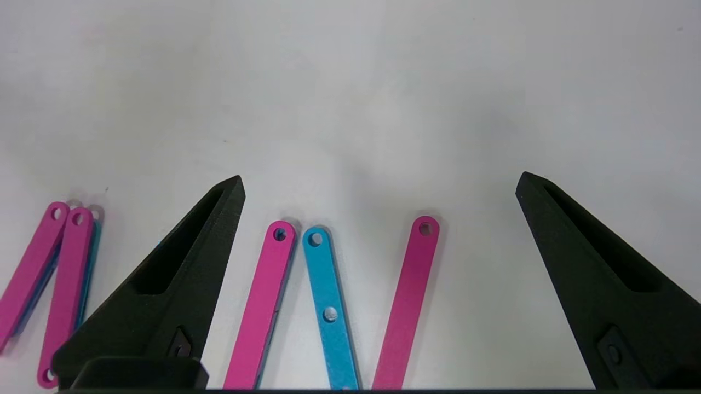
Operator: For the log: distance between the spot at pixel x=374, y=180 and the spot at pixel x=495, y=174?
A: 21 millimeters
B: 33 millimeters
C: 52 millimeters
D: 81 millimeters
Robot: D
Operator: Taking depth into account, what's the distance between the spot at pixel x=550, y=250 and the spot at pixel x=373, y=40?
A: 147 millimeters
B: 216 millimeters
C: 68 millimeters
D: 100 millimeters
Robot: B
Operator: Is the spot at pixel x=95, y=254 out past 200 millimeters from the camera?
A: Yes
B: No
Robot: A
